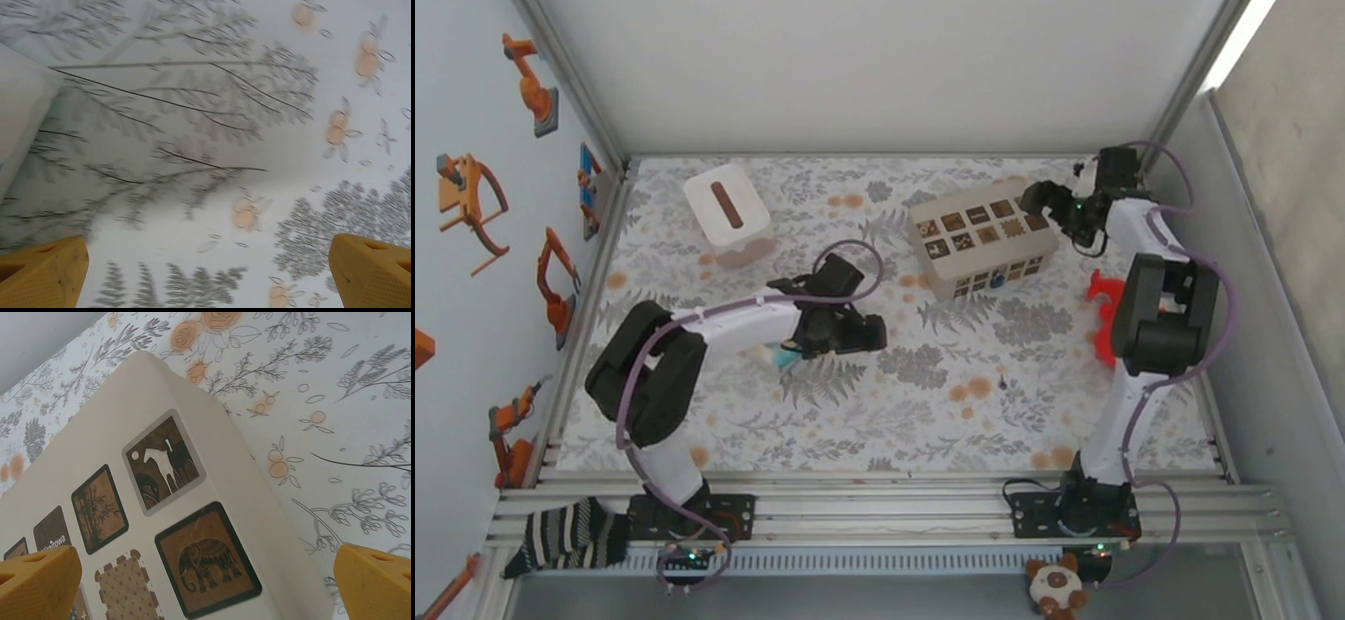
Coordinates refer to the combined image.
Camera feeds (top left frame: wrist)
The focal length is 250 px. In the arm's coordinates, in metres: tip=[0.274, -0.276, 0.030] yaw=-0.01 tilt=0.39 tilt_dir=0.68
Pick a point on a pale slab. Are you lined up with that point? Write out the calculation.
Pale slab: at (19, 109)
Where the gripper would land: (193, 222)
Error right in the picture: about -0.059 m
Error up in the picture: about 0.052 m
Picture right, in the arm's axes = (cos(yaw), sin(yaw)) = (cos(-0.01), sin(-0.01)) = (1.000, -0.010)
Picture up, in the arm's axes = (-sin(yaw), cos(yaw)) = (0.010, 1.000)
Move = error right * picture right + error up * picture up = -0.059 * (1.000, -0.010) + 0.052 * (0.010, 1.000) = (-0.058, 0.053) m
Goal = tip + move = (0.274, -0.276) + (-0.058, 0.053) = (0.216, -0.223) m
Distance to move = sqrt((-0.058)^2 + 0.053^2) = 0.079 m
Lined up (within 0.02 m)? 0.079 >= 0.02, so no
